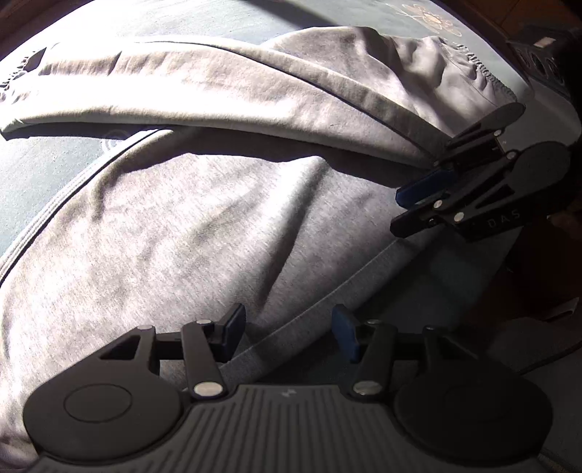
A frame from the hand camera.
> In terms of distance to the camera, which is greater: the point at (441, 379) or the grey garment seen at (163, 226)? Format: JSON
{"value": "grey garment seen at (163, 226)"}
